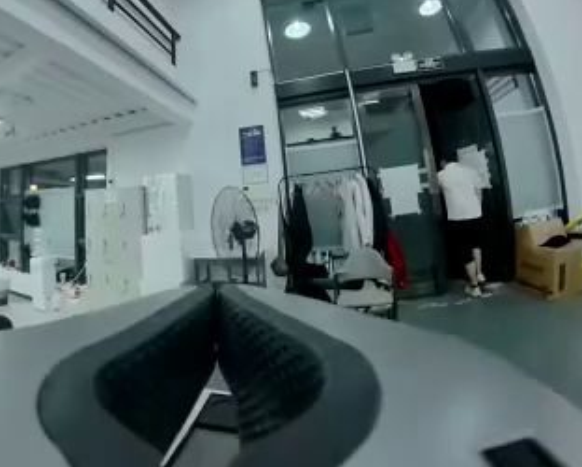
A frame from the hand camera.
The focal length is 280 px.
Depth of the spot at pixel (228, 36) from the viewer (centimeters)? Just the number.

306.9

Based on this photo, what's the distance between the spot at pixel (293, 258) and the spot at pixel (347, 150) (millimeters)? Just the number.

1466

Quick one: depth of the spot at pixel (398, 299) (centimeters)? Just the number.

368.8

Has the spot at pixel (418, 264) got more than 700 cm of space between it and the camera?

No.

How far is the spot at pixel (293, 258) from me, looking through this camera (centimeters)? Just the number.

320.3

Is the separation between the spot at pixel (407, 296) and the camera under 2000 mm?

No.

